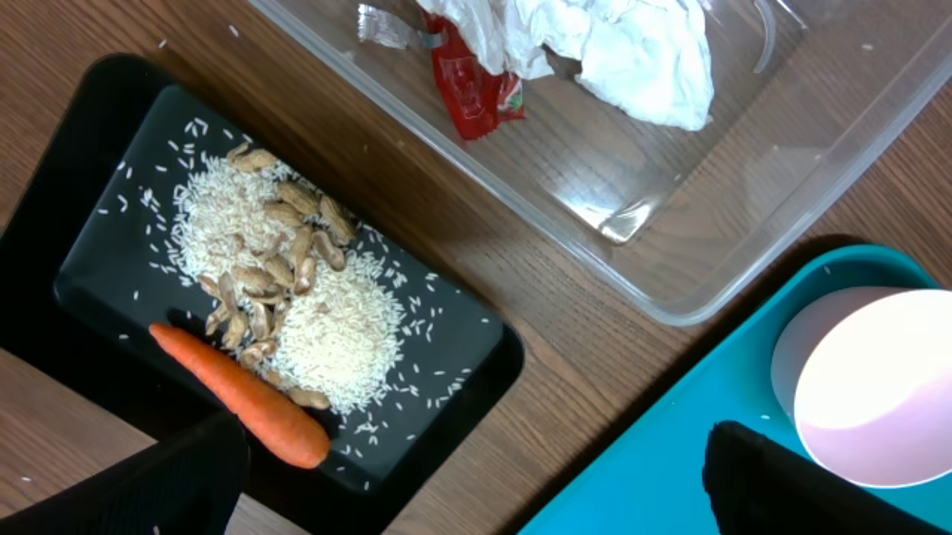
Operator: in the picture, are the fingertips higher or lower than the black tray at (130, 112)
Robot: Lower
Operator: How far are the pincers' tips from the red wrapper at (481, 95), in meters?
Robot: Approx. 0.185 m
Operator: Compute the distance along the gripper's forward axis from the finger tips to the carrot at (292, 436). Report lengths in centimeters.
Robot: Approx. 15.4 cm
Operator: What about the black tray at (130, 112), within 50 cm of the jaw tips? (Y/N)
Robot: Y
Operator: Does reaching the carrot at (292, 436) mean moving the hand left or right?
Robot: Left
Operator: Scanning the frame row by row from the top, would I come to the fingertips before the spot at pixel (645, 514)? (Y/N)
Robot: Y
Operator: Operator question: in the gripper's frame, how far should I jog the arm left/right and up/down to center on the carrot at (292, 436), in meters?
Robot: Left 0.116 m; down 0.156 m
